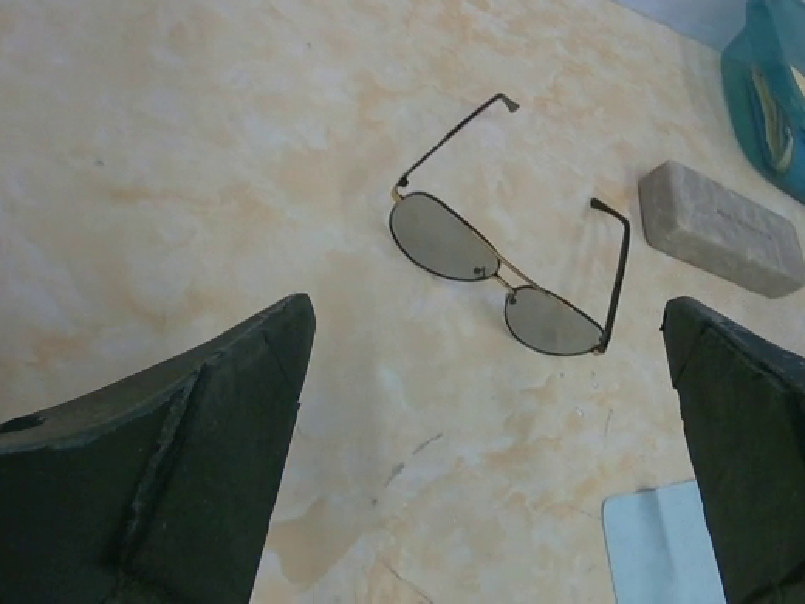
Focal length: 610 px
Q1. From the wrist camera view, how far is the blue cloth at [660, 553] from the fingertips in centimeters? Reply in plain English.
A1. Looks like 26 cm.

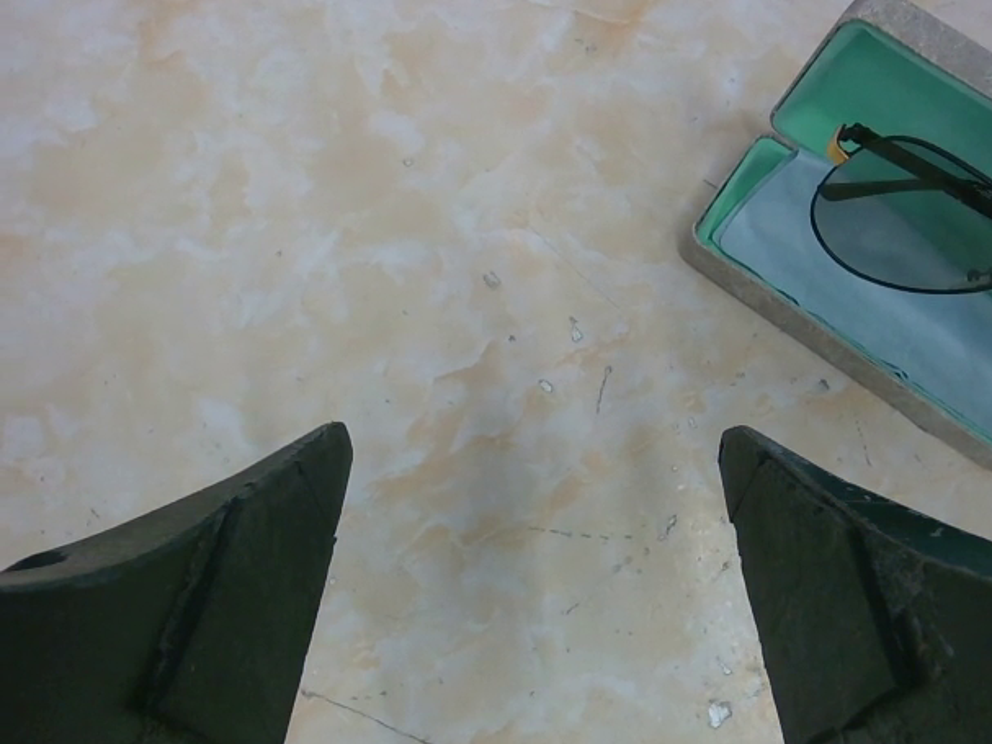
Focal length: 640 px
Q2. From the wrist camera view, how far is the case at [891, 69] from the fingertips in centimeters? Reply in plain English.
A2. Looks like 18 cm.

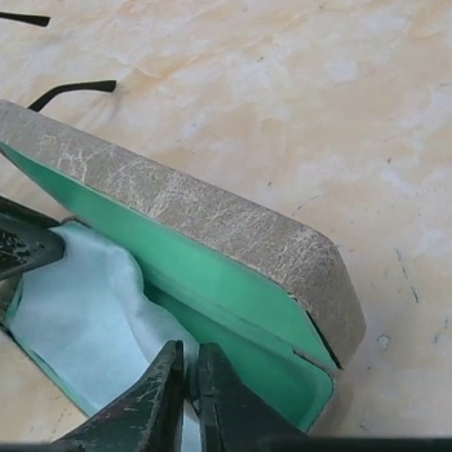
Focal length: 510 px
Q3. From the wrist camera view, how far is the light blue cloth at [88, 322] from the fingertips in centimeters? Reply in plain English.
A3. Looks like 8 cm.

